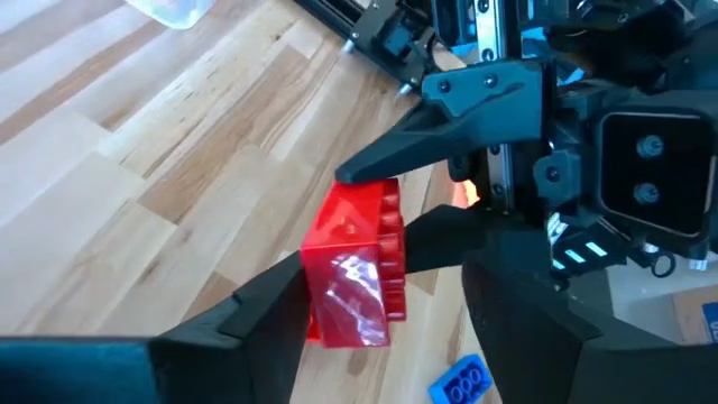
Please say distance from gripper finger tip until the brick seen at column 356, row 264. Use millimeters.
About 19mm.

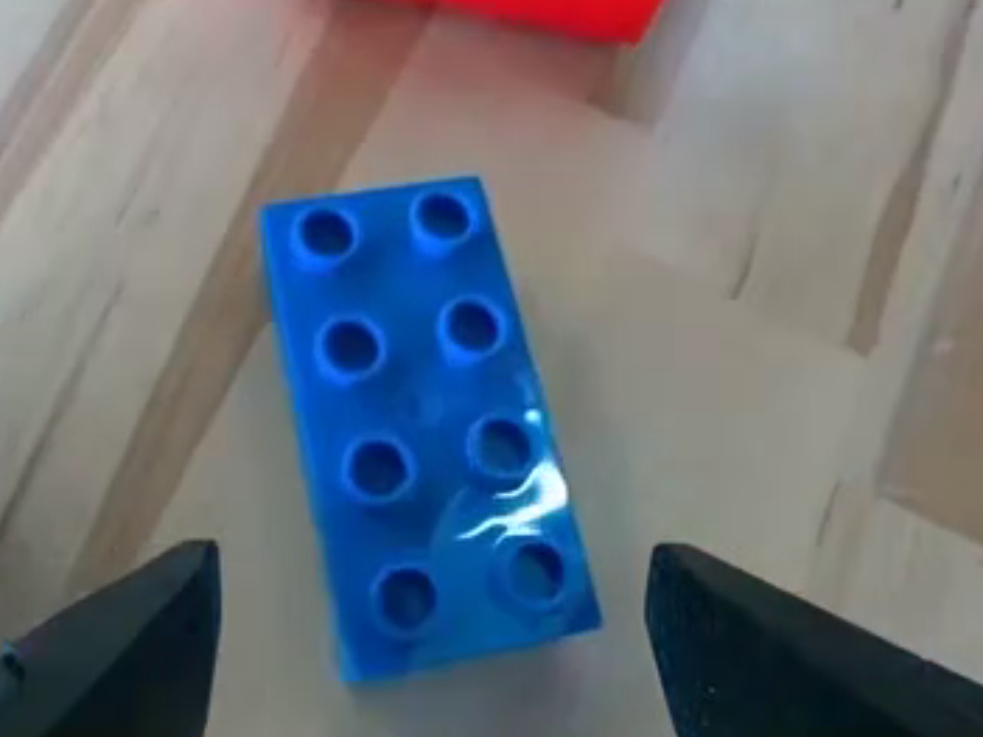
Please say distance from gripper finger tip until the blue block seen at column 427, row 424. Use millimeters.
About 21mm.

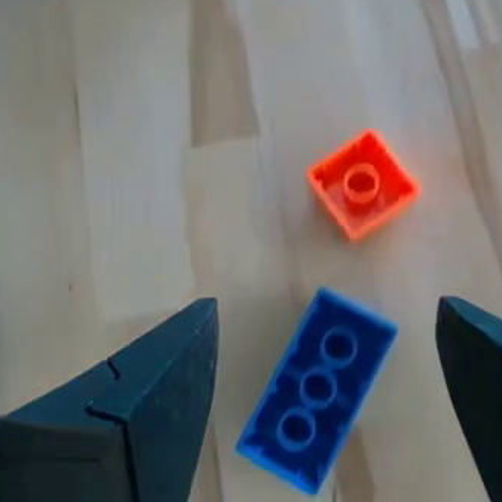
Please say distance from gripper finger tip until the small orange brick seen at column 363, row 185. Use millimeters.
About 91mm.

